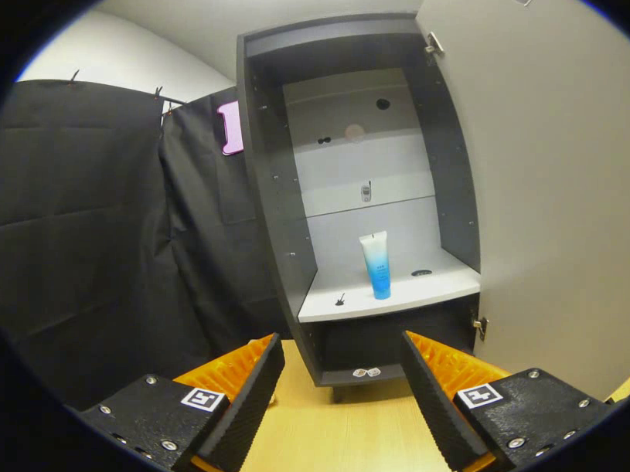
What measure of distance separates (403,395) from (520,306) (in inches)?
15.49

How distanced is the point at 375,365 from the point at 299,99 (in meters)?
0.768

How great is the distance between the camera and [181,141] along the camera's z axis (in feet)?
2.888

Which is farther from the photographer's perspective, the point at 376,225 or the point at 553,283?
the point at 376,225

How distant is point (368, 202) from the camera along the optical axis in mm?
621

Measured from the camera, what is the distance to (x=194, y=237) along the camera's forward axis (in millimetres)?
890

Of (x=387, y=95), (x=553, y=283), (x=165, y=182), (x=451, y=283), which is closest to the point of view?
(x=553, y=283)

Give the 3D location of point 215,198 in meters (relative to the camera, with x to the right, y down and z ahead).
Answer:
(-0.384, -0.159, 0.888)

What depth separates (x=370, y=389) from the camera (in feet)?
1.645

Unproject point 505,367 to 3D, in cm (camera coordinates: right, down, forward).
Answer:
(30.7, 26.6, 26.3)

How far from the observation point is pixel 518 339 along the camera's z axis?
243 millimetres

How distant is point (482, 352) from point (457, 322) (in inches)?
6.21

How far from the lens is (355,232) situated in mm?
638

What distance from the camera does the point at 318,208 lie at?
2.097ft

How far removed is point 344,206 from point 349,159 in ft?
0.463

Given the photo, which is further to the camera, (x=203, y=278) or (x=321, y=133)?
(x=203, y=278)

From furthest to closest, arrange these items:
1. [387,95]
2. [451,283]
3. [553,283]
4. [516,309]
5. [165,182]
[165,182] > [387,95] > [451,283] > [516,309] > [553,283]

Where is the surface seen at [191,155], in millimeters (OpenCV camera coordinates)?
(-521, -365, 884)

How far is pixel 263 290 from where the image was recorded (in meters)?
0.896

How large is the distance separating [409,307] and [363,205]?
340 mm

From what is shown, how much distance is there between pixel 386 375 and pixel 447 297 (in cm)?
22.3

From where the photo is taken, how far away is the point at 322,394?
1.695ft

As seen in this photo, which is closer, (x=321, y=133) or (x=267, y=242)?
(x=267, y=242)
